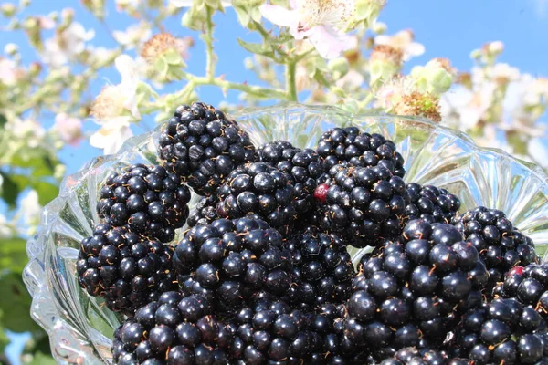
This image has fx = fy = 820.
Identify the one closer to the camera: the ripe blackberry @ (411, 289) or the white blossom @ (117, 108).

The ripe blackberry.

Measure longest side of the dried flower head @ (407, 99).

0.7 in.

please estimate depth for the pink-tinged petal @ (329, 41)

8.0 in.

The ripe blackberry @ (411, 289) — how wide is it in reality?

0.8 in.

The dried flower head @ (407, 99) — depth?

8.6 in.

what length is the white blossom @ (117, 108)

1.1 in.

